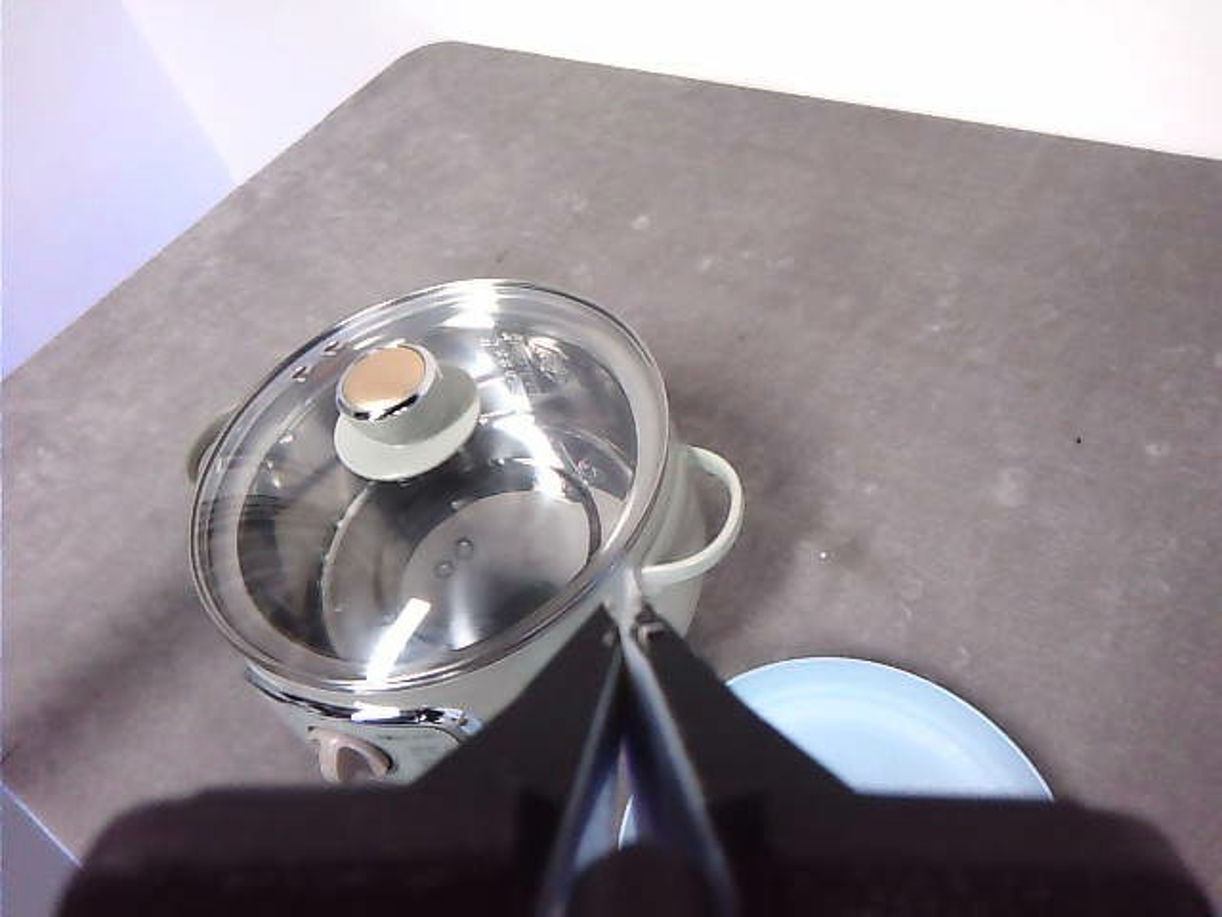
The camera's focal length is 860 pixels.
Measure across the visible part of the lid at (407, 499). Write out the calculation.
Actual size ≈ 20.9 cm
Edge pixels: (226, 635), (631, 331)
Size in pixels = sqrt((631 - 226)^2 + (635 - 331)^2) = 506 px
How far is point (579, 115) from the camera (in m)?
0.787
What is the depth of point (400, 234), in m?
0.713
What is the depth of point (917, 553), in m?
0.457
